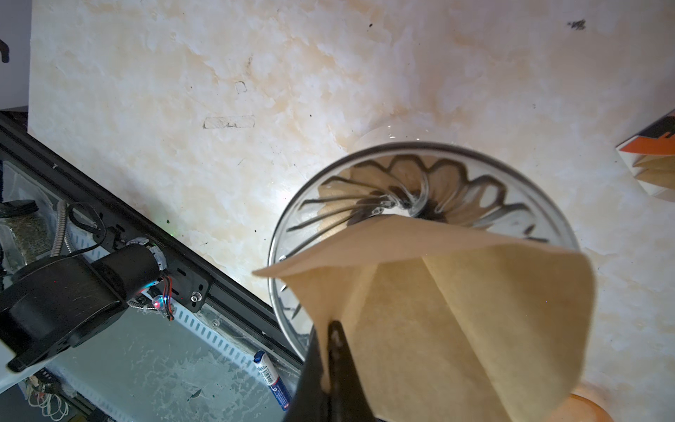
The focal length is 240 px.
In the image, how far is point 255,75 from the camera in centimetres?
25.6

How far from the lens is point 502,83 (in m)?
0.209

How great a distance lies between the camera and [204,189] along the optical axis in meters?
0.311

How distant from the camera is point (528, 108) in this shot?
21.0 cm

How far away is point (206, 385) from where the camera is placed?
0.412m

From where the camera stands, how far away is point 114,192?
348mm

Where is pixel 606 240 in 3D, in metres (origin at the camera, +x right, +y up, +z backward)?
(0.264, -0.036, -0.223)

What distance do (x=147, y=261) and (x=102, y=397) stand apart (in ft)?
1.451

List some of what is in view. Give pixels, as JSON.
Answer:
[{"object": "brown paper coffee filter", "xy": [456, 310]}, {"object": "clear ribbed glass dripper", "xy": [402, 183]}]

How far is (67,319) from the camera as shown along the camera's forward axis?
0.731 ft

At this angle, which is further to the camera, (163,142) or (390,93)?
(163,142)

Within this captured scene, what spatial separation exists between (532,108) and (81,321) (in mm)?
460

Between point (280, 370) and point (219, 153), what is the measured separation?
0.312 m

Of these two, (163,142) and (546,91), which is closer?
(546,91)

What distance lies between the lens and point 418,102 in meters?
0.228

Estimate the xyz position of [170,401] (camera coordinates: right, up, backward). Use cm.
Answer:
(-30.0, -36.0, -45.0)

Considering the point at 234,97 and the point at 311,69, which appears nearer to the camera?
the point at 311,69

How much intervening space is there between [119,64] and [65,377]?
65.8cm
